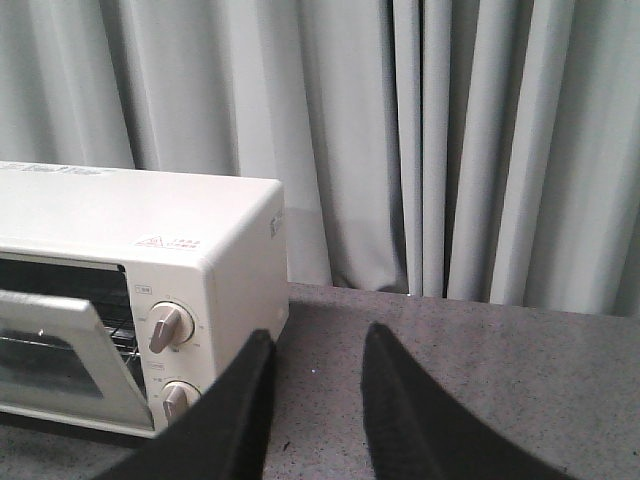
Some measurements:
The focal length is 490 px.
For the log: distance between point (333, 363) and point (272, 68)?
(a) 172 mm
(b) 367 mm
b
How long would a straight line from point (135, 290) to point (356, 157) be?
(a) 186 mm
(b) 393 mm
b
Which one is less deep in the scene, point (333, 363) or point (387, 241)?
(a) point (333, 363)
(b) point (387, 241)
a
